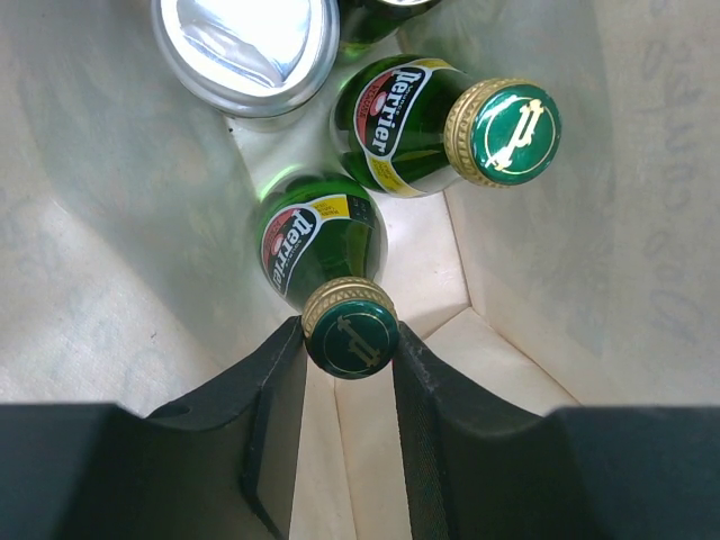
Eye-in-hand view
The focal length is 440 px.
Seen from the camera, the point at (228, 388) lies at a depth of 0.086 m.
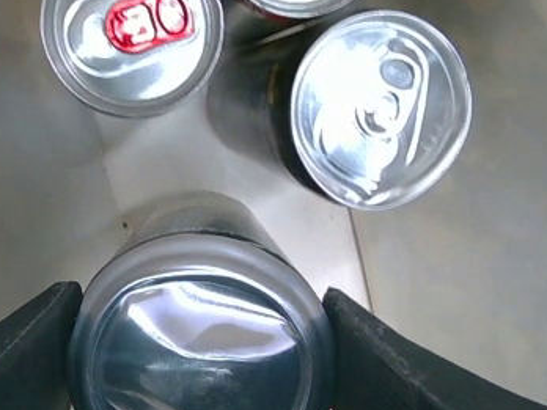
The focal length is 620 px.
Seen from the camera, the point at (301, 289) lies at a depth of 0.125 m.
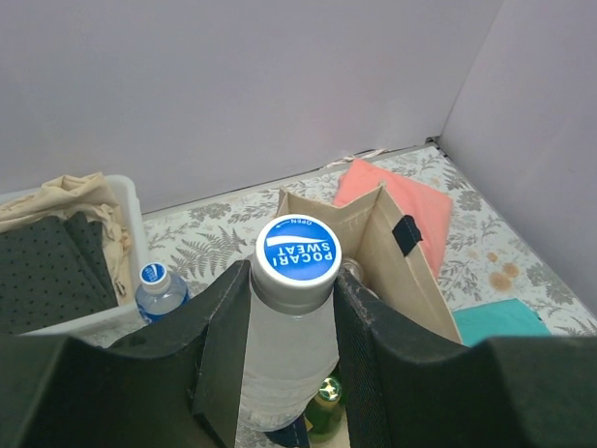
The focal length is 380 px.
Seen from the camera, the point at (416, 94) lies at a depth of 0.819 m.
